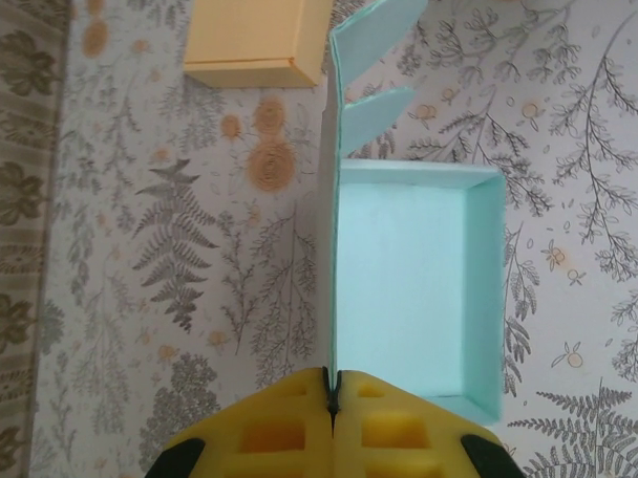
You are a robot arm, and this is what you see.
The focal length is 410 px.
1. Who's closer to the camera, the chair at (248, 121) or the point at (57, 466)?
not found
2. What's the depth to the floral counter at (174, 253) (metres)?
0.375 metres
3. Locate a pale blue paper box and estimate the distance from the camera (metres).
(405, 295), 0.268 metres
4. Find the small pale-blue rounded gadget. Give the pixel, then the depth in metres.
can't see any small pale-blue rounded gadget
